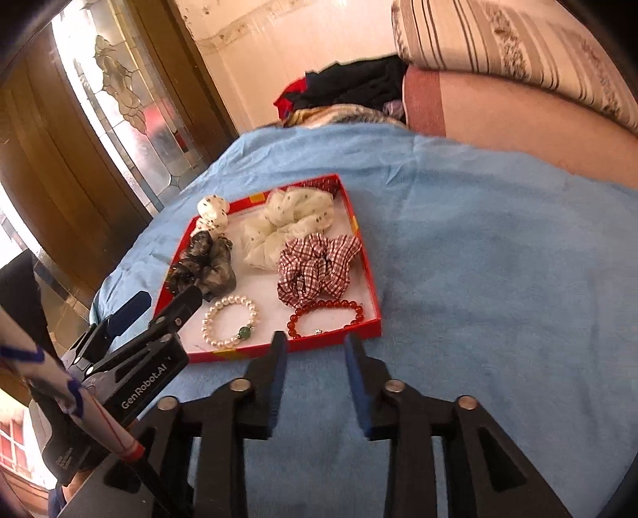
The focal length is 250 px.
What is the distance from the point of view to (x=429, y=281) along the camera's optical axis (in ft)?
0.755

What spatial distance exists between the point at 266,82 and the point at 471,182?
100.9 centimetres

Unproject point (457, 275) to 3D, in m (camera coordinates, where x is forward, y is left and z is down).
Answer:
(0.224, -0.148, 0.001)

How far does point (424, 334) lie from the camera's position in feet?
0.650

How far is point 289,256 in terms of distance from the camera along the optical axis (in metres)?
0.241

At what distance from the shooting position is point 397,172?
1.158 ft

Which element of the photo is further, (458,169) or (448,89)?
(448,89)

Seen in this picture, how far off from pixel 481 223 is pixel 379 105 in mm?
490

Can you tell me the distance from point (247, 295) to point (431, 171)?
0.330 metres

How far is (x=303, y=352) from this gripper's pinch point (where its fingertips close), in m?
0.095

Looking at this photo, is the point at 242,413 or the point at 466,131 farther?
the point at 466,131

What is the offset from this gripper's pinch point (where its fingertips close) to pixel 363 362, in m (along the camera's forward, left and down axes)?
(-0.034, -0.019, 0.000)

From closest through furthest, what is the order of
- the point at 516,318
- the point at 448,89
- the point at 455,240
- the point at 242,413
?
the point at 242,413
the point at 516,318
the point at 455,240
the point at 448,89

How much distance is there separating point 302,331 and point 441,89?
1.933ft

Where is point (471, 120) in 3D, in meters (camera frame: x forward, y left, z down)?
(0.384, -0.352, -0.348)

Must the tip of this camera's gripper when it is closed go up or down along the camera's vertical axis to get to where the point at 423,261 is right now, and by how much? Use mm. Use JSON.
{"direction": "up", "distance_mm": 51}

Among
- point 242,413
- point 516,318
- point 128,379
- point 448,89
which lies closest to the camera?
point 242,413

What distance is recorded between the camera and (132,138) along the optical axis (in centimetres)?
65.0

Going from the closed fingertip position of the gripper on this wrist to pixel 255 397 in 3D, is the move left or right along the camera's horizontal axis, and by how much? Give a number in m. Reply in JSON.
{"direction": "left", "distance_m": 0.020}

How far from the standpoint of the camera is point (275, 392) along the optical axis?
0.075m

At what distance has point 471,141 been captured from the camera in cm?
41.5

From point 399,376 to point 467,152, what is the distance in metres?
0.452

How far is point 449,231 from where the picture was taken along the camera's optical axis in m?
0.258

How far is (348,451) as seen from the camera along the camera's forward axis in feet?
0.493

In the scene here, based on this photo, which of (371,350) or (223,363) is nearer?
(371,350)

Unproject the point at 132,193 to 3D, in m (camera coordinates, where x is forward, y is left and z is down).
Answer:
(0.723, 0.711, -0.318)

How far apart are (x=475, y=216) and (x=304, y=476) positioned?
0.338 meters
